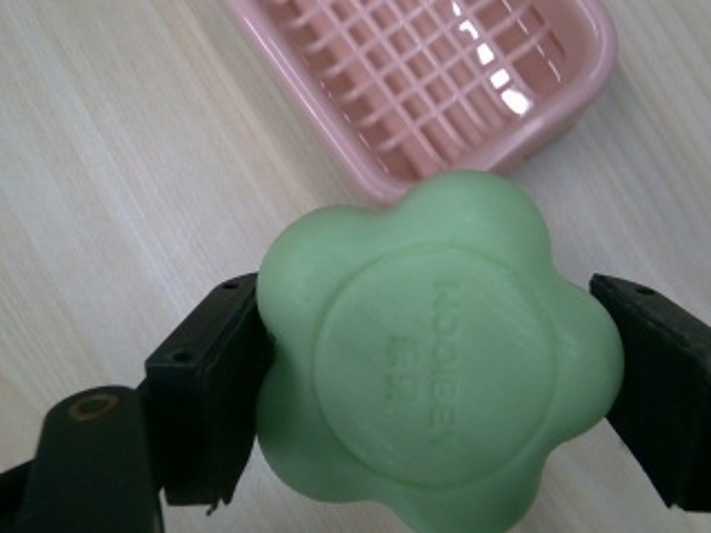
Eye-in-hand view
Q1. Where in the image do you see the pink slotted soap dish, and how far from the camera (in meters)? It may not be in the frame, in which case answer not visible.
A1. (434, 76), 0.149 meters

